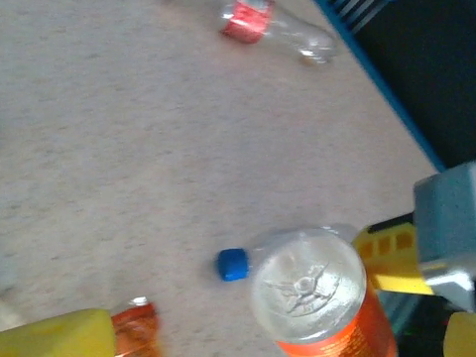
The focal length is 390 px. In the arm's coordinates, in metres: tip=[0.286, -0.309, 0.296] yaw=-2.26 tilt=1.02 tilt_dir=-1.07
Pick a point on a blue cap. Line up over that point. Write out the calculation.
Blue cap: pixel (232, 263)
Where the gripper would land: (99, 356)
Error right in the picture ~ 0.096 m
Error up in the picture ~ 0.083 m
Picture right, in the arm's axes = (cos(yaw), sin(yaw)) = (cos(-2.26), sin(-2.26)) = (-0.636, -0.772)
Picture up, in the arm's axes = (-sin(yaw), cos(yaw)) = (0.772, -0.636)
Move = error right * picture right + error up * picture up = 0.096 * (-0.636, -0.772) + 0.083 * (0.772, -0.636) = (0.003, -0.127) m
Goal = tip + move = (0.286, -0.309) + (0.003, -0.127) = (0.289, -0.436) m
Distance to move = sqrt(0.003**2 + (-0.127)**2) = 0.127 m
Lined up already (within 0.02 m)? 0.127 >= 0.02, so no
